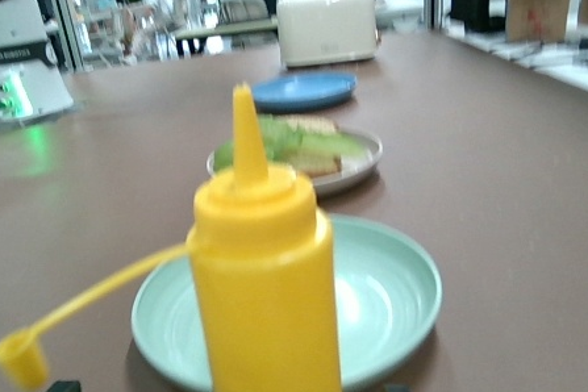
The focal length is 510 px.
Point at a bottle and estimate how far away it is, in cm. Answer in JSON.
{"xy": [259, 244], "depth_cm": 14.3}
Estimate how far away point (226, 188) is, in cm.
15.2
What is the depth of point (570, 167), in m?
0.52
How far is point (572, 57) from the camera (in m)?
1.01
